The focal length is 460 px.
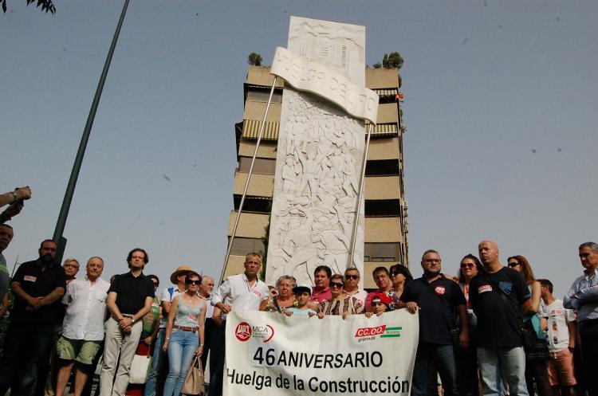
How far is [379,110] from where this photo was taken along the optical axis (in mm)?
28047

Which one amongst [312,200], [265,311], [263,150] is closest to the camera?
[265,311]

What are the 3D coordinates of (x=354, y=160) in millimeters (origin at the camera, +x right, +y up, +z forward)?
(1470, 994, 12242)

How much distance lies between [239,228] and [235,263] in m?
1.94

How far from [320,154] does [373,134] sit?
15.7 meters

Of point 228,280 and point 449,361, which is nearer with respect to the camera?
point 449,361

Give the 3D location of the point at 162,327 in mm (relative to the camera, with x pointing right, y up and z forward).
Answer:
(-1871, -1768, 6316)

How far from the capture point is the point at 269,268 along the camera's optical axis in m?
11.2

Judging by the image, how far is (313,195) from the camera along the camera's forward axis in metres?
11.8

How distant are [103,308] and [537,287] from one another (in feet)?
17.3

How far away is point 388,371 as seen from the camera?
4.89 meters

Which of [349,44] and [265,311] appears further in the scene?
[349,44]

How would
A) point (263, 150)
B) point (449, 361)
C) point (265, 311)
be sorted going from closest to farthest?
point (449, 361) → point (265, 311) → point (263, 150)

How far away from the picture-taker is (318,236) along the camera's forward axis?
38.0ft

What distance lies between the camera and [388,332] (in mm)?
5027

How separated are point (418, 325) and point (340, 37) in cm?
1019

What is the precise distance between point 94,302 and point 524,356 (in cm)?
509

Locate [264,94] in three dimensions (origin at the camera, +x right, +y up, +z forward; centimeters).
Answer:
(-212, 633, 2819)

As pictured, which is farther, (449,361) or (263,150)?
(263,150)

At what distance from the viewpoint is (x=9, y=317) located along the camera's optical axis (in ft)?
18.8

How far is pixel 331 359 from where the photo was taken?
5.12 m

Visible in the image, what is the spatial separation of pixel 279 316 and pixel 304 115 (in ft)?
25.7

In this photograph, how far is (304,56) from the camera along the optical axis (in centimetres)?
1280
